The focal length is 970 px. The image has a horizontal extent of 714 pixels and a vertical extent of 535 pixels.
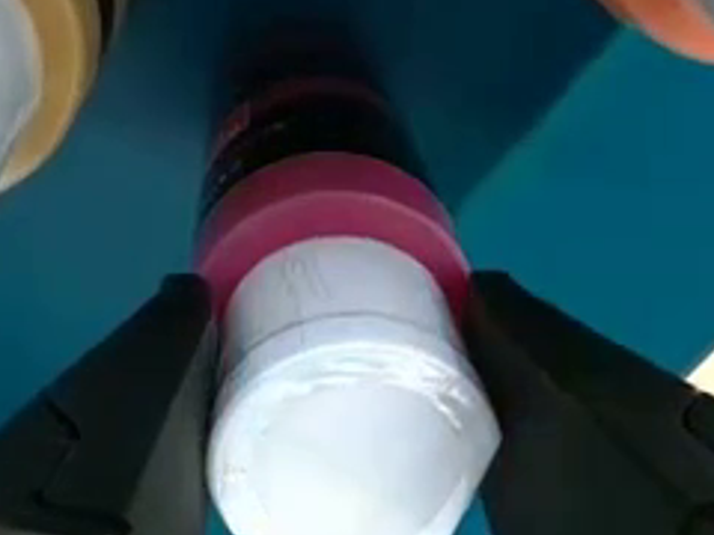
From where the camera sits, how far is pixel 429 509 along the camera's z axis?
0.307 feet

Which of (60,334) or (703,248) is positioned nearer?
(703,248)

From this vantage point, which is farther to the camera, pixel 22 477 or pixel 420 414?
pixel 420 414

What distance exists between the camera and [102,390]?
7.6 centimetres

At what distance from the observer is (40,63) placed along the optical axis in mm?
87

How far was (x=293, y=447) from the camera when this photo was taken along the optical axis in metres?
0.090

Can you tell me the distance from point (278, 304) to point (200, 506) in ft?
0.066

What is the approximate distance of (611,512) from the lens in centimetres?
7.3

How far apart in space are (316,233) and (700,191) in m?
0.066

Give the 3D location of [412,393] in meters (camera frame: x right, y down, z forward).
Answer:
(0.005, 0.011, 0.089)

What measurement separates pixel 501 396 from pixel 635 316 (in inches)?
2.18

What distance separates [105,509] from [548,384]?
0.038 meters

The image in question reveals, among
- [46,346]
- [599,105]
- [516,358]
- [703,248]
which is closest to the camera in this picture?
[516,358]

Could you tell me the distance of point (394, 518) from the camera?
0.308 feet

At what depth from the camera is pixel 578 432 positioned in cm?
7.7

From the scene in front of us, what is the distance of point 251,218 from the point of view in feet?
0.346

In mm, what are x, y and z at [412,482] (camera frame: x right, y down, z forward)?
(5, 19, 92)

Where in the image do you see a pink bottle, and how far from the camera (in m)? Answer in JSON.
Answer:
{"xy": [340, 346], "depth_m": 0.088}
